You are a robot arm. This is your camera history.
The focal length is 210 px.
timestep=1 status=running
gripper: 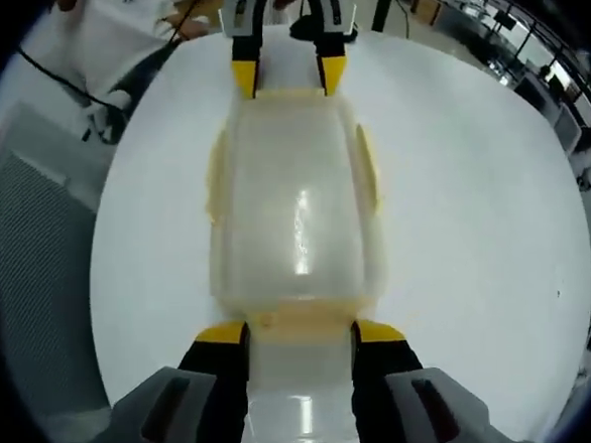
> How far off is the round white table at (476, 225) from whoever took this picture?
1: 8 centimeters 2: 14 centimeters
2
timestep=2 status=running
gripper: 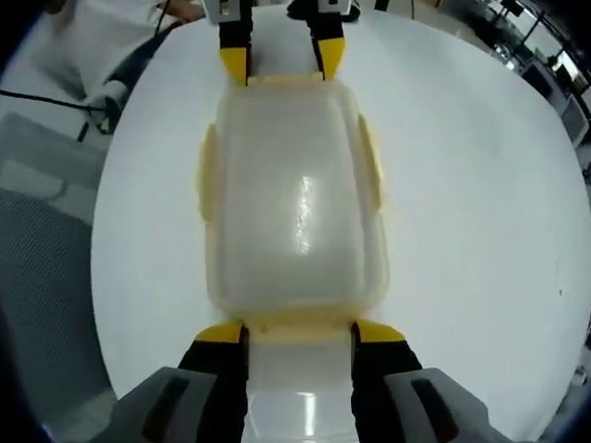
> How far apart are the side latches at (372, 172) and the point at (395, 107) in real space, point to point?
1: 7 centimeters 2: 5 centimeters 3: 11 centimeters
1
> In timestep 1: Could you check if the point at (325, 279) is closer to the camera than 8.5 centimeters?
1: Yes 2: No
2
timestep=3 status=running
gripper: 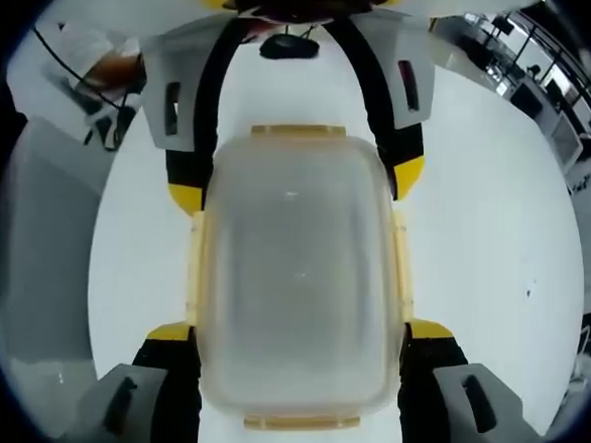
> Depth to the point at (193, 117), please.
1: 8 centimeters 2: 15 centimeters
1
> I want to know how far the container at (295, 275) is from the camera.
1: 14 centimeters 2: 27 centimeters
1
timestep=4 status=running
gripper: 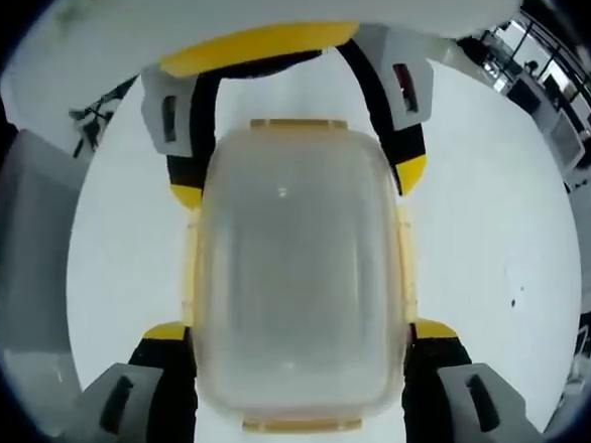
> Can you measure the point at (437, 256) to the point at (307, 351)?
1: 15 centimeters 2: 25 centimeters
1
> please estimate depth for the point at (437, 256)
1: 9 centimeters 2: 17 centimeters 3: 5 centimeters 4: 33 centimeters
2
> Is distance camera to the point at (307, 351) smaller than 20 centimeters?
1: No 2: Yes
2
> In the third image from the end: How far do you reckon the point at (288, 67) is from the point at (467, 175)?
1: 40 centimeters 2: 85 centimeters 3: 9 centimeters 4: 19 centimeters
4
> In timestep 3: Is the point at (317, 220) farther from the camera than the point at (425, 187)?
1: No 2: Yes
1
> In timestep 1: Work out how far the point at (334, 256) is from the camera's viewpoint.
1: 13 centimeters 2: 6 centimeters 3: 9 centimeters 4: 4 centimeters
1
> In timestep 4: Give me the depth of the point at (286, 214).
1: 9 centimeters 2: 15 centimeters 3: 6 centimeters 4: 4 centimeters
2
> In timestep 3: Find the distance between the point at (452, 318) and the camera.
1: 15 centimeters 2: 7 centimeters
1
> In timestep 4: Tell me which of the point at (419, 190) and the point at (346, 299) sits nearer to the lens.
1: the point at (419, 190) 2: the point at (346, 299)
2
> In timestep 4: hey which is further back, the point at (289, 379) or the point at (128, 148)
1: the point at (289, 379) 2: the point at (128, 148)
2
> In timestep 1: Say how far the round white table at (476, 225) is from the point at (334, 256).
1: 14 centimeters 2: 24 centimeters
1
